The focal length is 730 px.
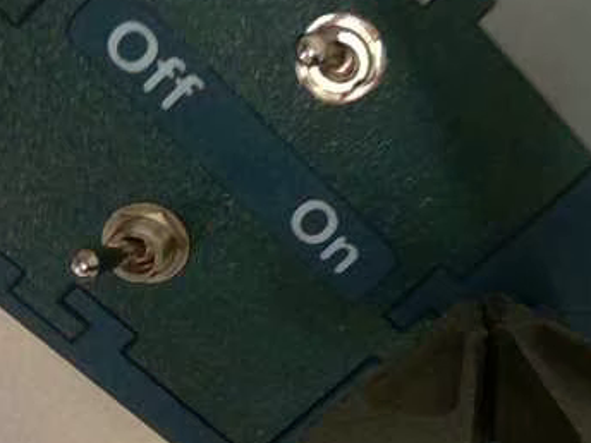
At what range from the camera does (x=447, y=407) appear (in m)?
0.09

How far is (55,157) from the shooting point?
150 millimetres

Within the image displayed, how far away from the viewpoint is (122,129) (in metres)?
0.15

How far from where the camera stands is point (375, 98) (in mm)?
139

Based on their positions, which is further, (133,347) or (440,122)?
(133,347)

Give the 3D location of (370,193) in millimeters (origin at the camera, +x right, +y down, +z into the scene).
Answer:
(15, -6, 145)

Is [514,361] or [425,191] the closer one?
[514,361]

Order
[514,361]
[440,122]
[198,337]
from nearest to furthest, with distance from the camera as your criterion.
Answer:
[514,361] < [440,122] < [198,337]

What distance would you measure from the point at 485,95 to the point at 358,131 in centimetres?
2.6

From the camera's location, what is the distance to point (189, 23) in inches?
5.46

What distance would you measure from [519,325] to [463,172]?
0.04 m

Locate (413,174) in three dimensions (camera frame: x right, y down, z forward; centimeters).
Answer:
(2.4, -0.9, 14.3)

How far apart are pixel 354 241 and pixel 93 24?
0.06 meters

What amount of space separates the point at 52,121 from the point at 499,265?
3.59 inches

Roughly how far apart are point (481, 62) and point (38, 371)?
0.649ft

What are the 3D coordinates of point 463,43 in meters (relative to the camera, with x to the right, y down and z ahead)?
(0.032, -0.034, 0.134)

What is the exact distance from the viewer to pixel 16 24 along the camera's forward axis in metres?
0.14

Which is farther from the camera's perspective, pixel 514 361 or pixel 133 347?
pixel 133 347

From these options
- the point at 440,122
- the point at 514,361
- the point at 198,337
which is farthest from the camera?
the point at 198,337

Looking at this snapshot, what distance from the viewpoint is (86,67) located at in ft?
0.47

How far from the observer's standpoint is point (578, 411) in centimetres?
8.3

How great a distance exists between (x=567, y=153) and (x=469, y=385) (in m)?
0.06

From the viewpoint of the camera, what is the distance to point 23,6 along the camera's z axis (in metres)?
0.14
